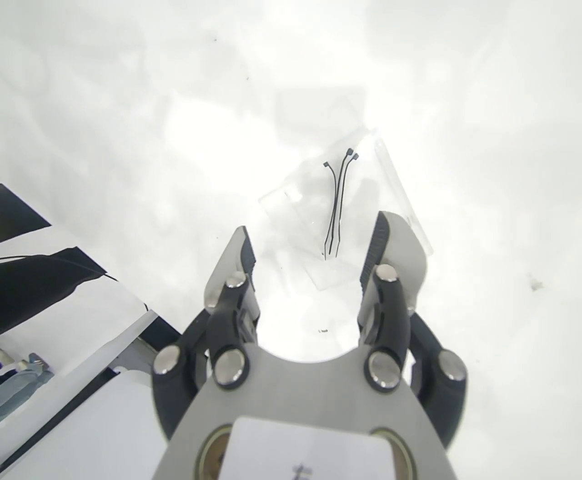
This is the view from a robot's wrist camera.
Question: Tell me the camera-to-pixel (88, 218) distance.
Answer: 24 cm

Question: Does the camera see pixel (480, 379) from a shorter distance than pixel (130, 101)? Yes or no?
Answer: no

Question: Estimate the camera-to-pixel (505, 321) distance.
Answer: 19 cm

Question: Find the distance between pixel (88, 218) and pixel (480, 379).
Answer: 49 cm

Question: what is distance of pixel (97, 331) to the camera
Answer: 150 cm

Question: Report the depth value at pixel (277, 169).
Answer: 18 cm

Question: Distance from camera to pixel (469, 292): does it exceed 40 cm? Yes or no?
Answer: no

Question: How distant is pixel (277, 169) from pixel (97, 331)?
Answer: 219 cm

